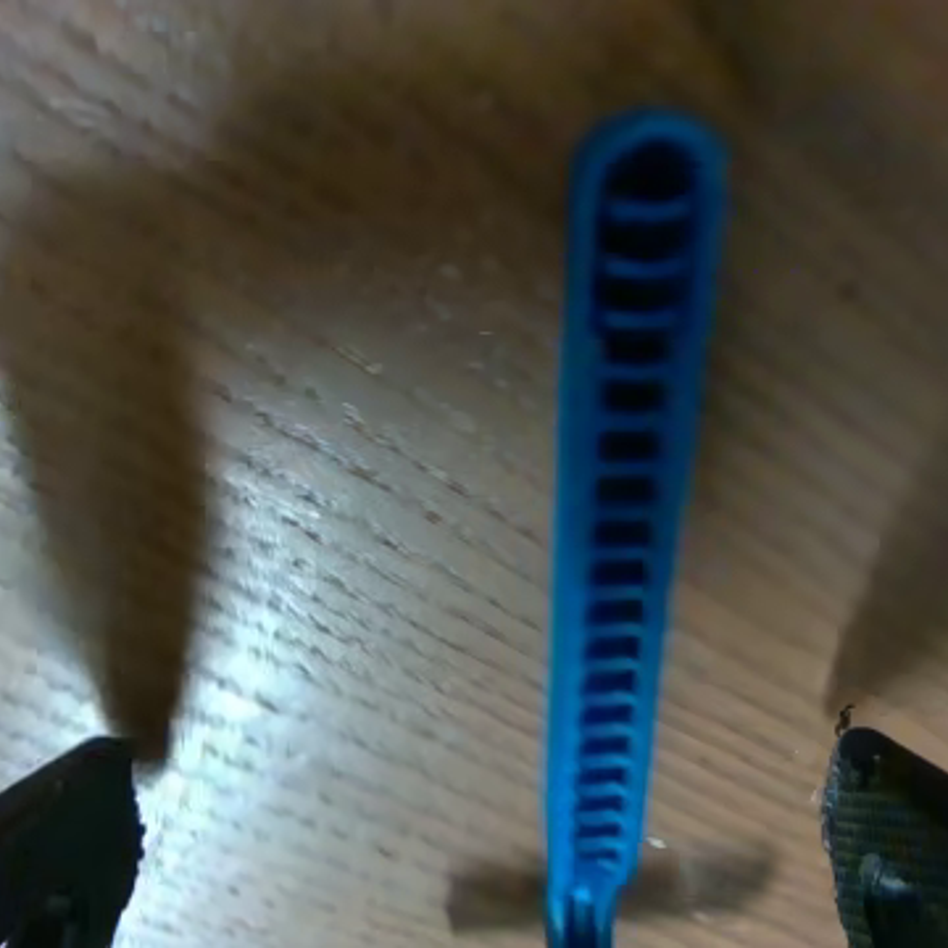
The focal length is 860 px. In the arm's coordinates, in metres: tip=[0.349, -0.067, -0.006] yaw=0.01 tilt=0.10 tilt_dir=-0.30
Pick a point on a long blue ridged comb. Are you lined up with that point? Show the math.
Long blue ridged comb: at (649, 201)
Spot straight below the gripper: (451, 737)
Offset right in the image ≈ 0.016 m
Offset up in the image ≈ 0.062 m
Image right, in the arm's axes = (cos(yaw), sin(yaw)) = (cos(0.01), sin(0.01)) = (1.000, 0.010)
Image up, in the arm's axes = (-sin(yaw), cos(yaw)) = (-0.010, 1.000)
Move = offset right · image right + offset up · image up = 0.016 · (1.000, 0.010) + 0.062 · (-0.010, 1.000) = (0.015, 0.062) m
Target = tip + move = (0.349, -0.067) + (0.015, 0.062) = (0.364, -0.005) m
Distance to move = √(0.015² + 0.062²) = 0.064 m
Lined up (within 0.02 m)? 0.064 ≥ 0.02, so no
